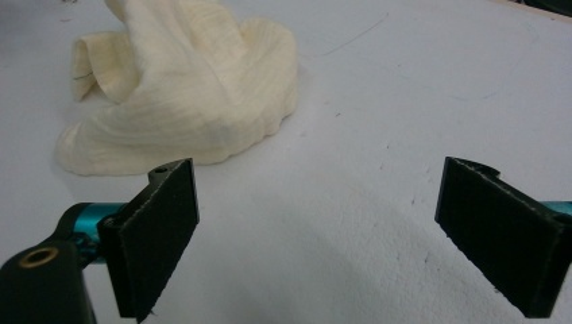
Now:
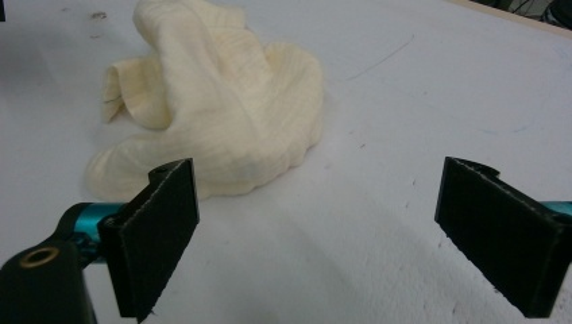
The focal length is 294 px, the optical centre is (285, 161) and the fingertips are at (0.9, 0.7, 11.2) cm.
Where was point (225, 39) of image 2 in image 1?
[198, 12]
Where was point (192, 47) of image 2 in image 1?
[161, 15]
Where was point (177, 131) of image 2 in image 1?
[145, 91]
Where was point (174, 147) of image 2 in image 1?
[143, 108]
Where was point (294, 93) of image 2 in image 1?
[268, 64]
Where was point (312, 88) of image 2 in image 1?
[285, 57]
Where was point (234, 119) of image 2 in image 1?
[205, 84]
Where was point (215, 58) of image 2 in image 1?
[187, 30]
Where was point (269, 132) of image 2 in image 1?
[242, 99]
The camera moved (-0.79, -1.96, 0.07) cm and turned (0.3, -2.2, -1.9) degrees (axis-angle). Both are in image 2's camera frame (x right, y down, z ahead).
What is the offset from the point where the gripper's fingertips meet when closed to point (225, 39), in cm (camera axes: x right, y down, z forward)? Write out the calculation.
In image 1: (198, 12)
Lens distortion: small
With the camera's turn undone = (198, 12) rotated by (-0.3, 2.2, 1.9) degrees = (215, 13)
Shift in y = 13 - 39 = -26 px
Pixels from centre = 13 - 161 = -148 px
Depth = (focal length · move down - pixels from centre · move ahead) / shift = (294 · (-1.96) - (-148) · 0.07) / (-26) = (-576.24 - (-10.36)) / (-26) = -565.88 / (-26) = 21.8 cm
Right of the camera = (x - centre x) · depth / focal length = (225 - 285) · 21.8 / 294 = -4.4 cm
Down from the camera = (y - centre y) · depth / focal length = (39 - 161) · 21.8 / 294 = -9.0 cm
Offset = (right, down, depth) - fingertips = (-4.4, -9.0, 21.8) - (0.9, 0.7, 11.2) = (-5.3, -9.7, 10.6) cm
If I closed now, would that point be between the fingertips? no
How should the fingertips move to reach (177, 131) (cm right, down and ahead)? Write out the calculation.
In image 1: (145, 91)
Lens distortion: small
With the camera's turn undone = (145, 91) rotated by (-0.3, 2.2, 1.9) degrees = (161, 89)
Shift in y = 89 - 131 = -42 px
Pixels from centre = 89 - 161 = -72 px
Depth = (focal length · move down - pixels from centre · move ahead) / shift = (294 · (-1.96) - (-72) · 0.07) / (-42) = (-576.24 - (-5.04)) / (-42) = -571.2 / (-42) = 13.6 cm
Right of the camera = (x - centre x) · depth / focal length = (177 - 285) · 13.6 / 294 = -5.0 cm
Down from the camera = (y - centre y) · depth / focal length = (131 - 161) · 13.6 / 294 = -1.4 cm
Offset = (right, down, depth) - fingertips = (-5.0, -1.4, 13.6) - (0.9, 0.7, 11.2) = (-5.9, -2.1, 2.4) cm
If I closed now, would that point be between the fingertips? no
